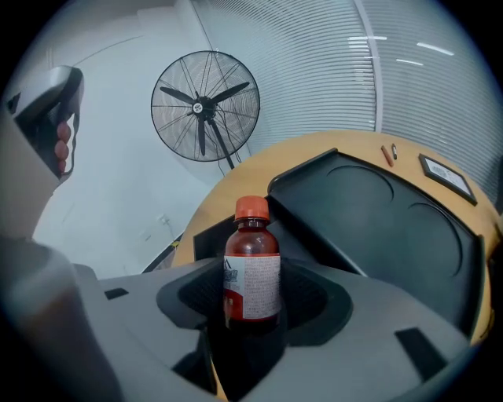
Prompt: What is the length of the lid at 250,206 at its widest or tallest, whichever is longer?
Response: about 2.7 cm

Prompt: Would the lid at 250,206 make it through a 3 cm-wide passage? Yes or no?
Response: yes

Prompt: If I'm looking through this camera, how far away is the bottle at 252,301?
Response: about 6.9 cm

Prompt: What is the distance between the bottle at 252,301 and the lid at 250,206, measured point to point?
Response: about 7.3 cm

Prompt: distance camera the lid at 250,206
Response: about 10.0 cm

